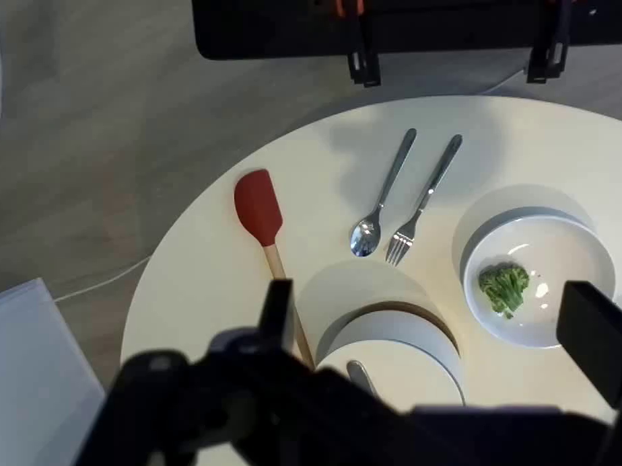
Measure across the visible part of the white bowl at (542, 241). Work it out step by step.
Actual span ≈ 17.9 cm
Edges: (479, 322), (586, 226)
Span in pixels = √((586 − 479)² + (322 − 226)²) = 144 px
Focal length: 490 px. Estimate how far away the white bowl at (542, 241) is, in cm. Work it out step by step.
Distance from the camera = focal length × actual span / span in pixels = 490 × 17.9 / 144 = 60.9 cm
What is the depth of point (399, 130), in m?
0.644
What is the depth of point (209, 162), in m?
1.492
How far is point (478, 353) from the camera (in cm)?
71.8
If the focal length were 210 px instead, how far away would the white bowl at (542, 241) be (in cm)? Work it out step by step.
Distance from the camera = focal length × actual span / span in pixels = 210 × 17.9 / 144 = 26.1 cm
